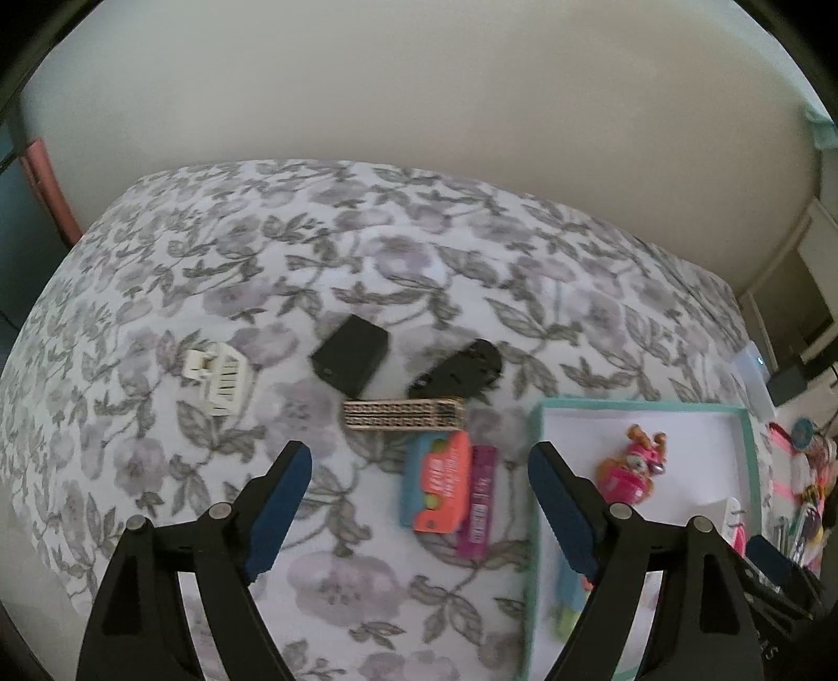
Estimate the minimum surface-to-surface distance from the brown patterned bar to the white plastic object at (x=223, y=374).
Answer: around 8.4 centimetres
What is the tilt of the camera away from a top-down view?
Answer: around 32°
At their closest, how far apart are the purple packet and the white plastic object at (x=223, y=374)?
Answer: around 17.3 centimetres
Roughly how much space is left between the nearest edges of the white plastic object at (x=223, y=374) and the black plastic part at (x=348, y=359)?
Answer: around 5.9 centimetres
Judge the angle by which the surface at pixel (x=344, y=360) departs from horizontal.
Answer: around 5°
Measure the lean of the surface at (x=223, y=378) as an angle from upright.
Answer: around 12°
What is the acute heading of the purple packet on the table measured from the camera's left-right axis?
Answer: around 82°
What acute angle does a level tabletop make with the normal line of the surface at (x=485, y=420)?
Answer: around 90°
